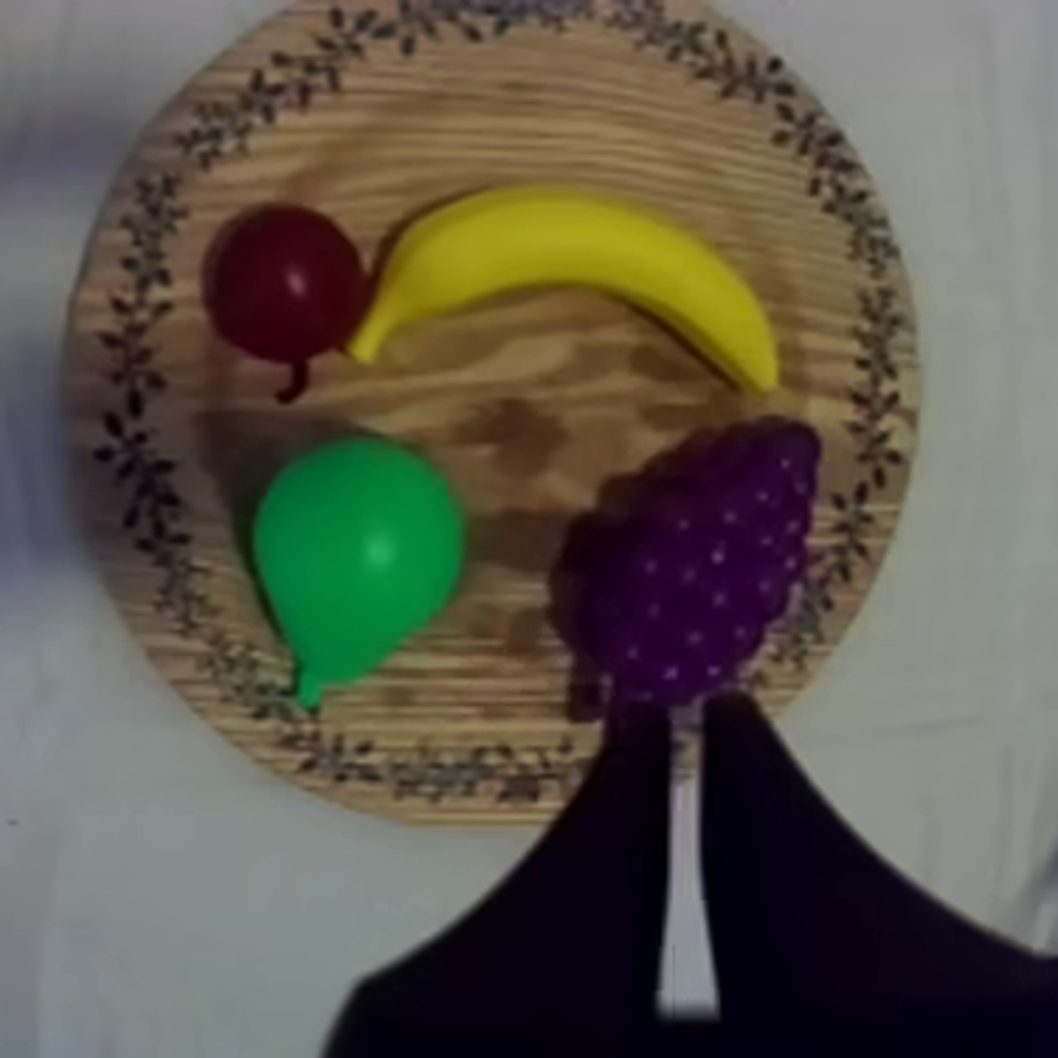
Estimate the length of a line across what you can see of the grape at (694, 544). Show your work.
Real span ≈ 8.4 cm
Edges: (650, 463), (753, 654)
Apparent span = √((753 − 650)² + (654 − 463)²) = 217 px
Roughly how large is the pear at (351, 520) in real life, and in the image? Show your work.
Real span ≈ 7.4 cm
Edges: (326, 445), (395, 651)
Apparent span = √((395 − 326)² + (651 − 445)²) = 217 px
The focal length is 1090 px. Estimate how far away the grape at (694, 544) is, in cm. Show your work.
Depth = focal length × real span / apparent span = 1090 × 8.4 / 217 = 42.2 cm
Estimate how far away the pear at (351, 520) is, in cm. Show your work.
Depth = focal length × real span / apparent span = 1090 × 7.4 / 217 = 37.2 cm
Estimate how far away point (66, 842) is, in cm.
35.9
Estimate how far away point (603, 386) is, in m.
0.424
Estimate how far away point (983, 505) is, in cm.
48.5
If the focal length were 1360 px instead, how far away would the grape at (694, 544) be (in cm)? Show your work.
Depth = focal length × real span / apparent span = 1360 × 8.4 / 217 = 52.6 cm
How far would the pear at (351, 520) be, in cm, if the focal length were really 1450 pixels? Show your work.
Depth = focal length × real span / apparent span = 1450 × 7.4 / 217 = 49.4 cm
